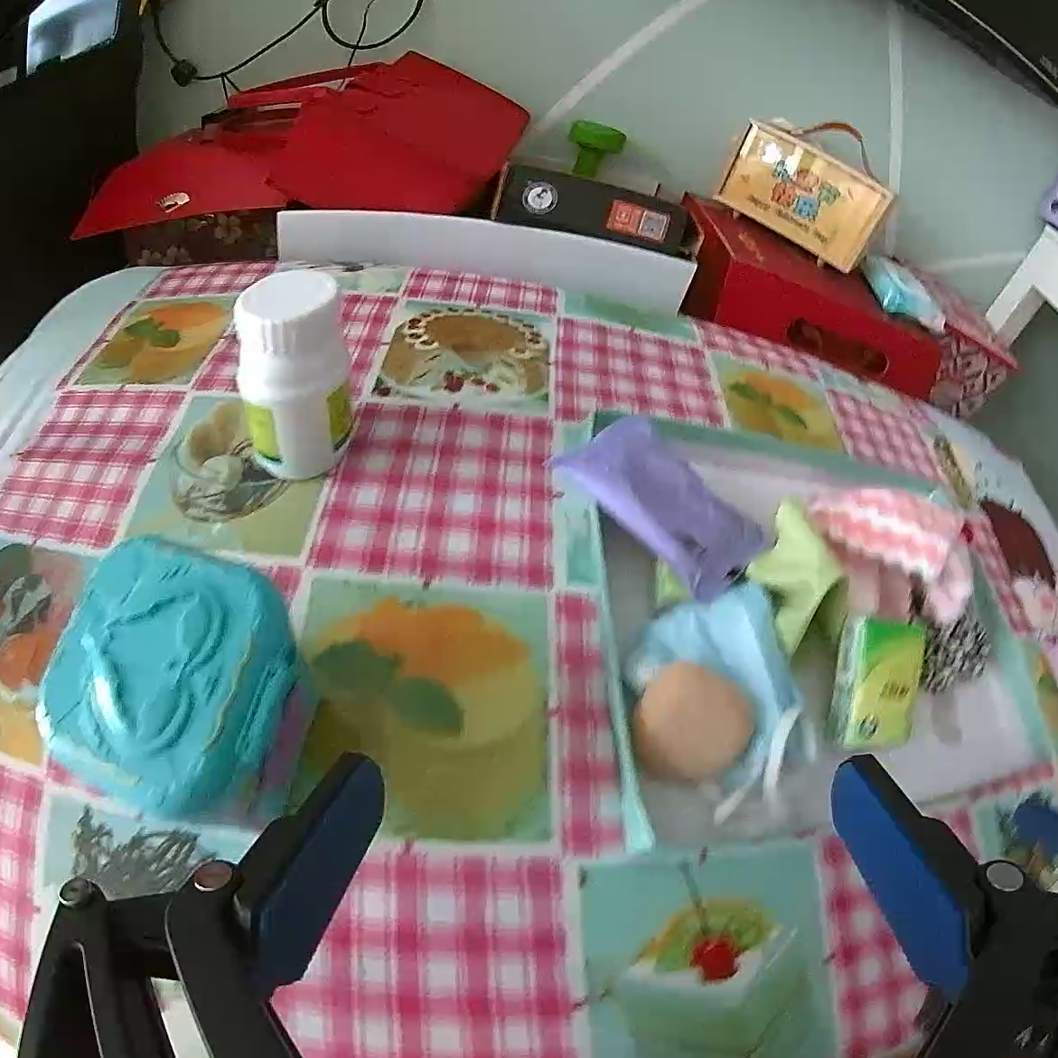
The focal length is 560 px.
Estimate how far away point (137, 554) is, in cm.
12.9
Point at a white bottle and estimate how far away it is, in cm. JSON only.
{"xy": [292, 376], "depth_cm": 20.2}
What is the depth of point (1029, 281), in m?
0.569
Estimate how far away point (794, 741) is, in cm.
22.9
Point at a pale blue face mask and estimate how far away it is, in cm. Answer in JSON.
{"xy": [729, 632], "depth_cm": 23.5}
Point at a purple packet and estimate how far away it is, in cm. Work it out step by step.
Location: (653, 494)
Endpoints: (593, 438), (738, 574)
Size in the image = sqrt((738 - 593)^2 + (574 - 438)^2) = 199 px
Real size: about 9.7 cm
Depth = focal length * real size / size in the image = 560 * 9.7 / 199 = 27.3 cm
